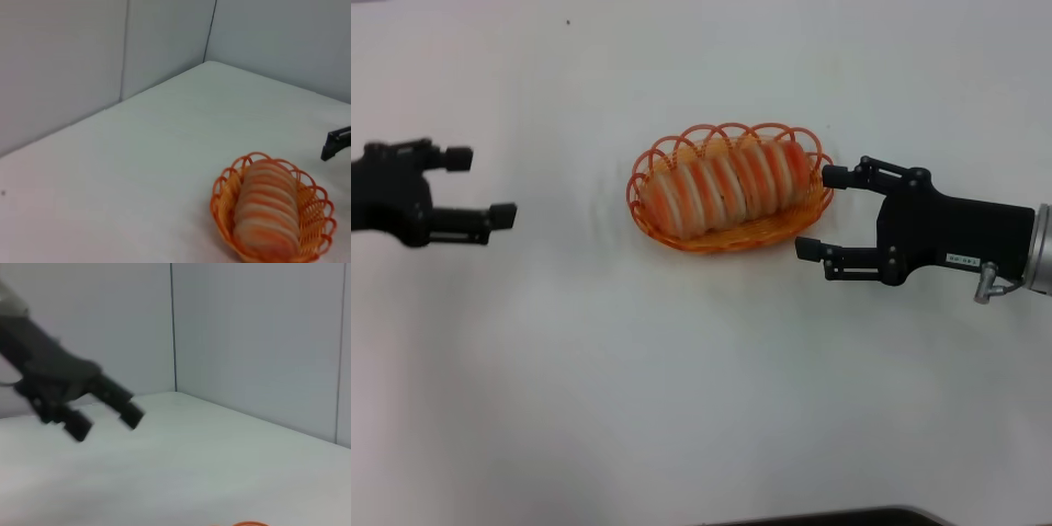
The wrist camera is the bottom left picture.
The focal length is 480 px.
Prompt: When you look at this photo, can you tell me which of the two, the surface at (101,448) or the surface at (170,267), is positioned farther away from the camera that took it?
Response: The surface at (170,267).

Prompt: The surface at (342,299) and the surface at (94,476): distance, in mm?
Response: About 361 mm.

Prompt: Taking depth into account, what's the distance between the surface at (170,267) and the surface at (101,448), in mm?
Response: About 443 mm.

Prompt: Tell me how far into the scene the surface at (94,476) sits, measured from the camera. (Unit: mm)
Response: About 554 mm.

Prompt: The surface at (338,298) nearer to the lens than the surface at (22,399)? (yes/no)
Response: Yes.

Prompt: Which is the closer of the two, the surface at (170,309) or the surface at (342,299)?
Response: The surface at (342,299).

